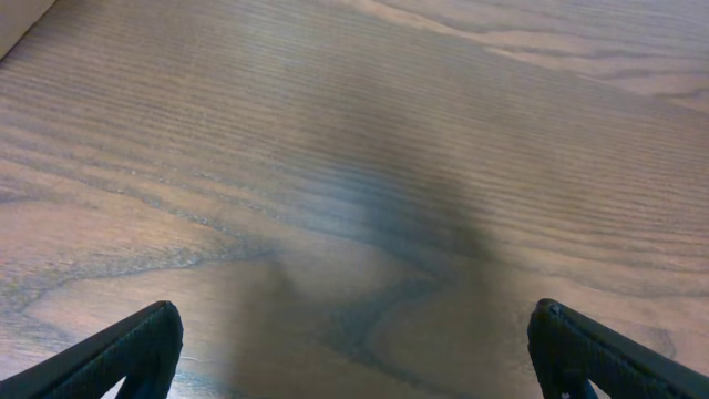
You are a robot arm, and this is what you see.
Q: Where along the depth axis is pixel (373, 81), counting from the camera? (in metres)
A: 0.231 metres
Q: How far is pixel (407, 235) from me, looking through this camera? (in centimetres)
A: 19.1 centimetres
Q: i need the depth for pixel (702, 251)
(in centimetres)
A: 22.5 centimetres
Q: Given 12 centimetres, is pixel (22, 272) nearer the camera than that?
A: no
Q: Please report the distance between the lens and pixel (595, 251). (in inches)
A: 8.3 inches
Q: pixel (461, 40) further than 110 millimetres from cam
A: yes
